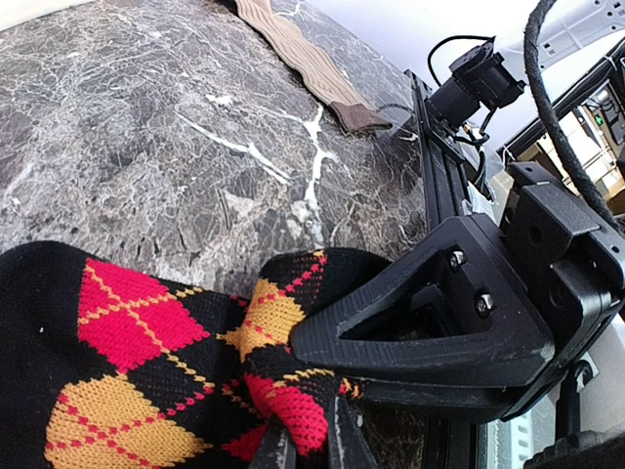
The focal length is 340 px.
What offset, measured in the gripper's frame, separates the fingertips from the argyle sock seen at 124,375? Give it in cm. Left 5.1 cm / up 2.1 cm / back 0.8 cm
